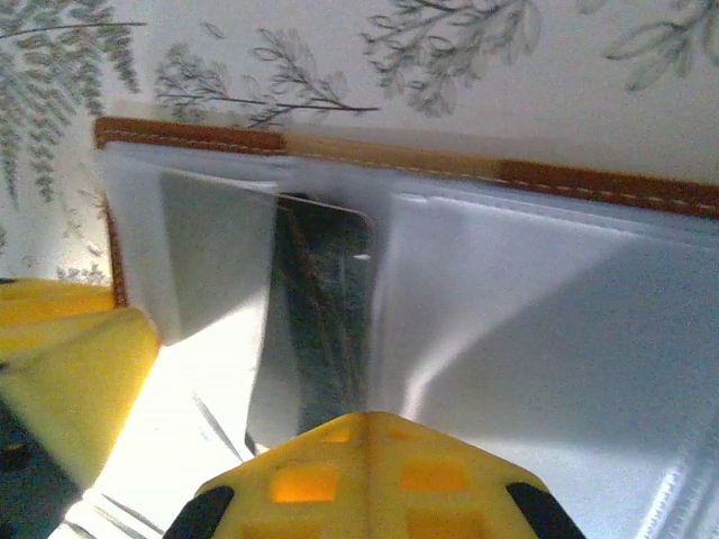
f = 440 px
**Question:** How far away does the dark credit card at pixel (327, 293) sit from the point where this was shot in cm? Answer in JSON.
**Answer:** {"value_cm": 9.9}

**Question:** camera to the spot at pixel (554, 197) distance pls
I need it in cm. Answer in JSON.
**Answer:** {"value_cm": 7.2}

**Question:** What distance separates the dark credit card at pixel (327, 293) from the spot at pixel (345, 355) in cm? Answer in JSON.
**Answer:** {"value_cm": 1.6}

**Question:** Judging from the image, how far is the spot at pixel (554, 197) from the spot at pixel (606, 222) in cm? Answer in JSON.
**Answer:** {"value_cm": 0.9}

**Question:** Please tell me whether the spot at pixel (606, 222) or the spot at pixel (345, 355) is farther from the camera. Answer in JSON.
**Answer:** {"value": "spot at pixel (345, 355)"}

**Question:** how far the spot at pixel (627, 518) from the spot at pixel (629, 36)
I need it in cm. Answer in JSON.
**Answer:** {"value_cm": 8.6}

**Question:** Find the distance between the spot at pixel (543, 376) and the camera. I need it in cm. Answer in JSON.
**Answer:** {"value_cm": 8.3}

**Question:** What distance is the spot at pixel (629, 36) from the camera at in cm? Answer in JSON.
**Answer:** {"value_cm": 6.1}

